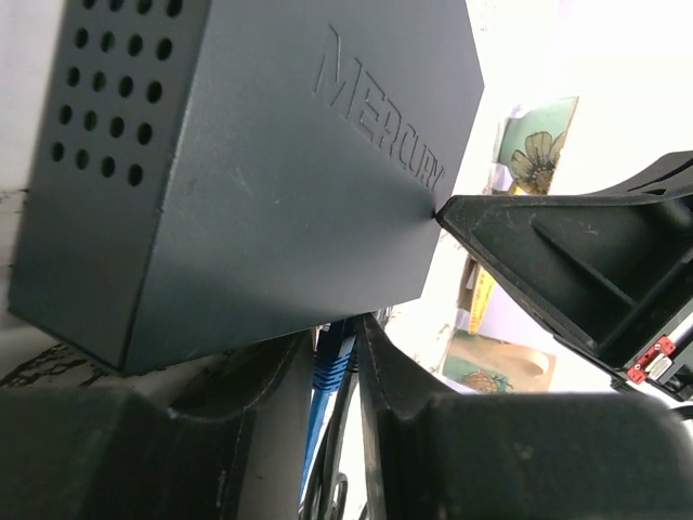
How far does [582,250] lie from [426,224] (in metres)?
0.064

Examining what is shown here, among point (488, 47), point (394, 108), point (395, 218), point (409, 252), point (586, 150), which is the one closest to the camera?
point (394, 108)

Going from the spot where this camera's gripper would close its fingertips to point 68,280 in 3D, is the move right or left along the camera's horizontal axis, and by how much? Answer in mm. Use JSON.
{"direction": "left", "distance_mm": 29}

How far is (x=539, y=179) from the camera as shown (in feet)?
1.471

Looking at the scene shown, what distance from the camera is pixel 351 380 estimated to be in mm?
148

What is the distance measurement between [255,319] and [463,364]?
56.3cm

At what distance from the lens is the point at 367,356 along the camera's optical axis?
0.330ft

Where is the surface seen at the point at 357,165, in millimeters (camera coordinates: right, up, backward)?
(2, 22, -92)

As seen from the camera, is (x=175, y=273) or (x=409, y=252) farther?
(x=409, y=252)

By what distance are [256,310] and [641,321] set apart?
151 millimetres

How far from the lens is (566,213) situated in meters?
0.166

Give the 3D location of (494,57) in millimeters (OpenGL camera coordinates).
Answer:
(105, 150, -305)

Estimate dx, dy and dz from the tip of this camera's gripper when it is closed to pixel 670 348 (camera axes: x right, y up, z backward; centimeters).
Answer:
(12.2, -1.1, -0.1)

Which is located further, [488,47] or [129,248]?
[488,47]

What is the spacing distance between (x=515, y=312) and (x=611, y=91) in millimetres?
352

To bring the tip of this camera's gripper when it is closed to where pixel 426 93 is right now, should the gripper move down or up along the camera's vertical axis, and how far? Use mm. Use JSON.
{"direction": "up", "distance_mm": 67}

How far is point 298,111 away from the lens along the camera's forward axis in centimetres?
6.7

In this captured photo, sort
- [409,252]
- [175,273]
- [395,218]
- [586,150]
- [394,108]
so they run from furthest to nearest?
[586,150], [409,252], [395,218], [394,108], [175,273]

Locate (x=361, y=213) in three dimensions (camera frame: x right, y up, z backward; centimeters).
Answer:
(0.3, 1.2, -10.3)

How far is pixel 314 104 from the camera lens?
0.230ft

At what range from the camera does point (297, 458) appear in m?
0.098

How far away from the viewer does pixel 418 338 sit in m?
0.361

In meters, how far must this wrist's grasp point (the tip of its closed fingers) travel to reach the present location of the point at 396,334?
0.143

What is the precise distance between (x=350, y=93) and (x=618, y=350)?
142 millimetres

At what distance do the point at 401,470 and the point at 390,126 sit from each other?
3.24 inches

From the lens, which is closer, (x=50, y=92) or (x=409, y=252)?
(x=50, y=92)

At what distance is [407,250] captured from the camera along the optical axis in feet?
0.496
